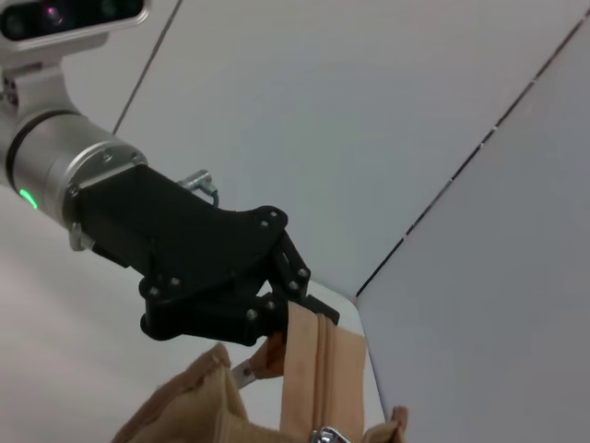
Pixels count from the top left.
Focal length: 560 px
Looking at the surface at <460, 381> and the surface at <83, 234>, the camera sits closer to the surface at <83, 234>.
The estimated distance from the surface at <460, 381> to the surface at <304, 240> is 28.1 centimeters.
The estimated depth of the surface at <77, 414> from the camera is 41.2 centimeters.
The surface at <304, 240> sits 75.4 centimeters from the camera.
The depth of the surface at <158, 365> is 49.4 centimeters.
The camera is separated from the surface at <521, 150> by 62.4 centimeters.
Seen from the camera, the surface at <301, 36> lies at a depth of 62.6 centimeters.
